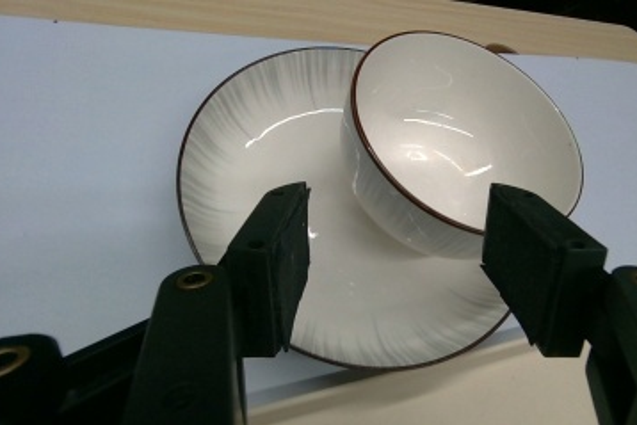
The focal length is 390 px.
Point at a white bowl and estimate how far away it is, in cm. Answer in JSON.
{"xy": [456, 128], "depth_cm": 22.4}
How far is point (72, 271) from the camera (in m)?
0.165
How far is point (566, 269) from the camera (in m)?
0.075
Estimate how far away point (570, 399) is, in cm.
20.0
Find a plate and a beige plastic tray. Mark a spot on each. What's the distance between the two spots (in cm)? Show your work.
Plate: at (399, 306), depth ≈ 19.2 cm
Beige plastic tray: at (499, 386), depth ≈ 19.2 cm
Offset in the image plane ≈ 6.4 cm
Depth offset = 19.2 - 19.2 = 0.0 cm
Distance = √(offset in the image plane² + depth offset²) = √(6.4² + 0.0²) = 6.4 cm
